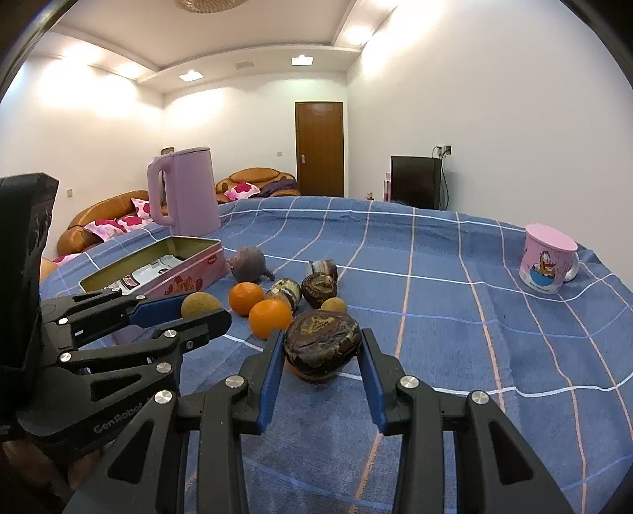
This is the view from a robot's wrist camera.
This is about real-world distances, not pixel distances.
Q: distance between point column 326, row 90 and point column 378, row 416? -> Roughly 490 centimeters.
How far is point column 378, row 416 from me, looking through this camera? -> Roughly 7 centimeters.
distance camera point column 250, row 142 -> Roughly 382 centimeters.
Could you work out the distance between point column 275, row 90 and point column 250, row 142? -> Roughly 113 centimeters.
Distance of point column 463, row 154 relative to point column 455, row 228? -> Roughly 129 centimeters.
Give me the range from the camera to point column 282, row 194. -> Roughly 337 centimeters.
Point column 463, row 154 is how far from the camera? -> Roughly 124 centimeters.
